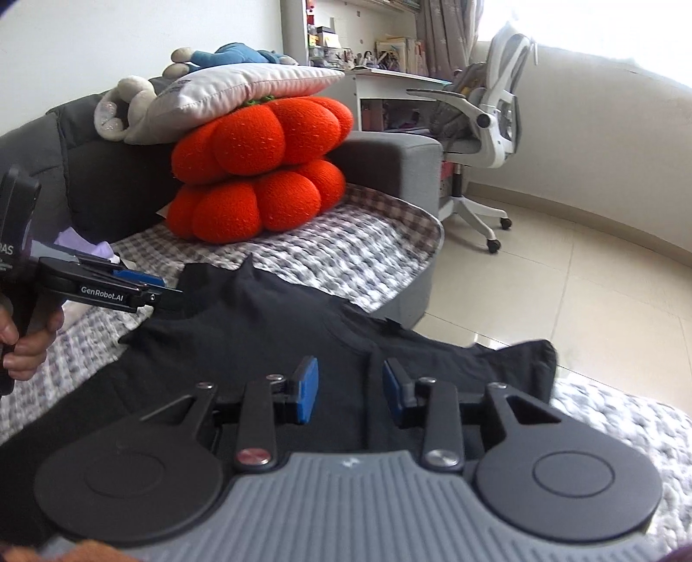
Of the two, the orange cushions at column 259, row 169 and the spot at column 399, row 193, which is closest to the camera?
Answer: The orange cushions at column 259, row 169
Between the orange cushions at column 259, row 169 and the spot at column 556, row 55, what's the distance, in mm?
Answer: 1889 mm
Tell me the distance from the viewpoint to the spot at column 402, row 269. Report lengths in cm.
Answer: 56.0 cm
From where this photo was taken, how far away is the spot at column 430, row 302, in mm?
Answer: 1021 mm
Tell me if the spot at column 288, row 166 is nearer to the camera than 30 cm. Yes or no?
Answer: No
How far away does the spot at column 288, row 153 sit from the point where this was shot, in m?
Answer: 0.503 m
